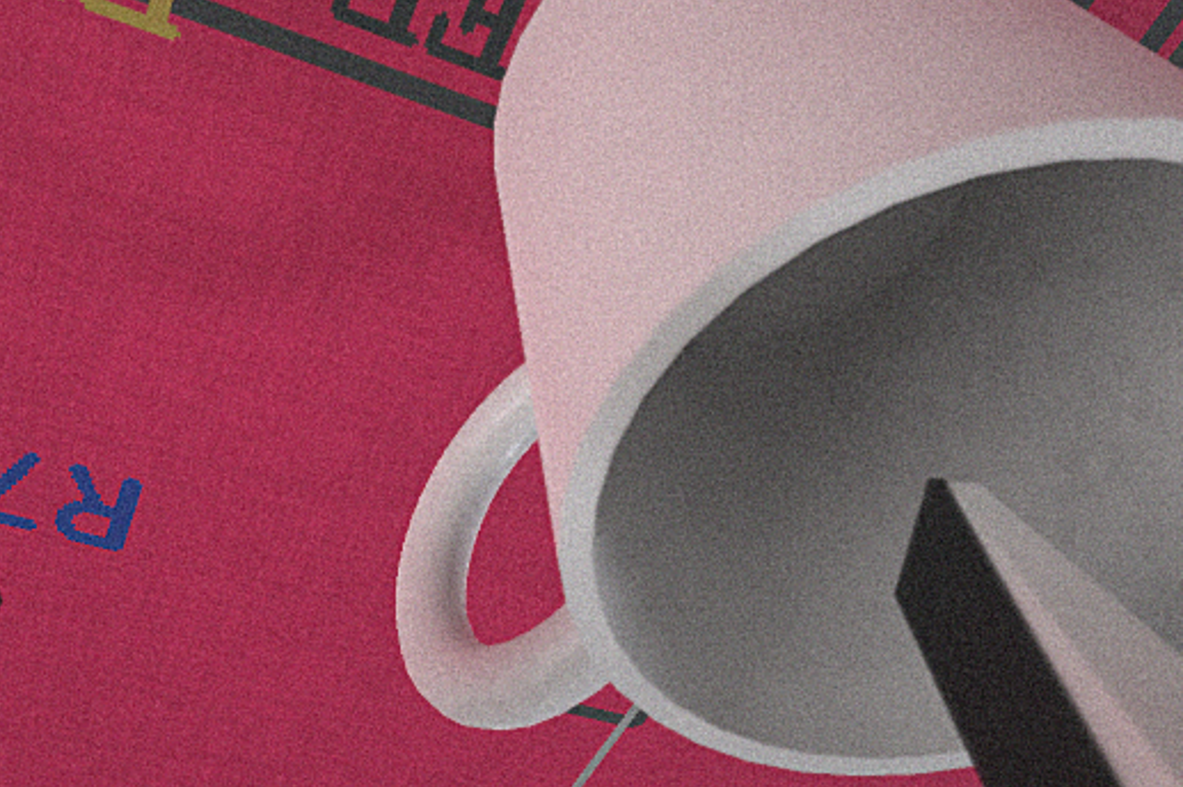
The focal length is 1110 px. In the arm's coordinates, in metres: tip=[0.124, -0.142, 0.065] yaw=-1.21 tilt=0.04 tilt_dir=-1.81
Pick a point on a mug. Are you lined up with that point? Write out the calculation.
Mug: pixel (838, 367)
Where the gripper would land: (429, 160)
Offset right in the picture ≈ 0.063 m
Offset up in the picture ≈ -0.028 m
Picture right, in the arm's axes = (cos(yaw), sin(yaw)) = (cos(-1.21), sin(-1.21)) = (0.353, -0.936)
Picture up, in the arm's axes = (-sin(yaw), cos(yaw)) = (0.936, 0.353)
Move = offset right · picture right + offset up · picture up = 0.063 · (0.353, -0.936) + (-0.028) · (0.936, 0.353) = (-0.004, -0.069) m
Goal = tip + move = (0.124, -0.142) + (-0.004, -0.069) = (0.120, -0.211) m
Distance to move = √((-0.004)² + (-0.069)²) = 0.069 m
Lined up (within 0.02 m)? 0.069 ≥ 0.02, so no
